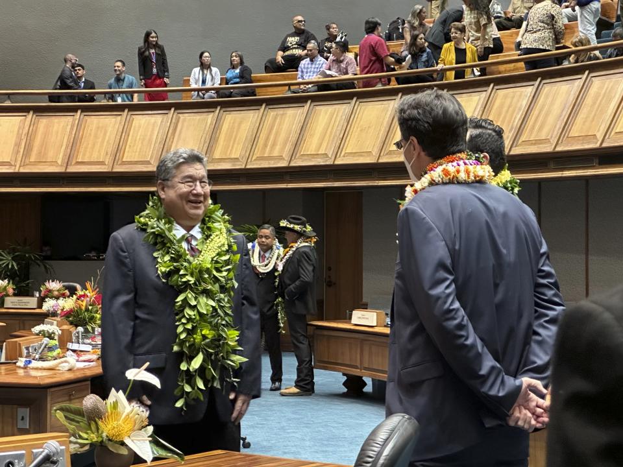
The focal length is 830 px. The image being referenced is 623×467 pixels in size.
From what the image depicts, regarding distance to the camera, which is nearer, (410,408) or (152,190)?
(410,408)

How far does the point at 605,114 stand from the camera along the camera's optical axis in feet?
29.0

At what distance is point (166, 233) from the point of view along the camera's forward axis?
11.0ft

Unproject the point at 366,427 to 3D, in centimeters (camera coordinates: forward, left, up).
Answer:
(735, -49, -172)

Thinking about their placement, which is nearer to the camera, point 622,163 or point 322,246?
point 622,163

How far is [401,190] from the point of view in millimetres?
12492

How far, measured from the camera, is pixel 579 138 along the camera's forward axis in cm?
898

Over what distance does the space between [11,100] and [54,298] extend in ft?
30.5

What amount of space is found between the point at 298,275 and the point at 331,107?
362 cm

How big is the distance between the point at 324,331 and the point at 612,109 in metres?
3.91

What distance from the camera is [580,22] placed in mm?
9695

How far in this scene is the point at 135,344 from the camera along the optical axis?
3.24 meters

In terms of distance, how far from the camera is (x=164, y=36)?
16.5 m

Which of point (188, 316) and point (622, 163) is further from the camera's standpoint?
point (622, 163)

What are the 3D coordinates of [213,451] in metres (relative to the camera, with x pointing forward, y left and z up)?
(2.86, 0.34, -0.75)

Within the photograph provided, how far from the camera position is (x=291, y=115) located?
12.0 metres

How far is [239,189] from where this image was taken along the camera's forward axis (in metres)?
12.0

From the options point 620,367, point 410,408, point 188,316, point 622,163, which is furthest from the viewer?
point 622,163

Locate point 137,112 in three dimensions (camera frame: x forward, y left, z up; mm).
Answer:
(12805, 2670, 1861)

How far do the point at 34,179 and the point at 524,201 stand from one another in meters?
7.28

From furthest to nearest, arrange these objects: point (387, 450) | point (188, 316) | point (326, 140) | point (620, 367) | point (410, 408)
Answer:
point (326, 140) → point (188, 316) → point (410, 408) → point (387, 450) → point (620, 367)

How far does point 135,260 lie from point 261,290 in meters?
6.12

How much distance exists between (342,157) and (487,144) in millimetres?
8043
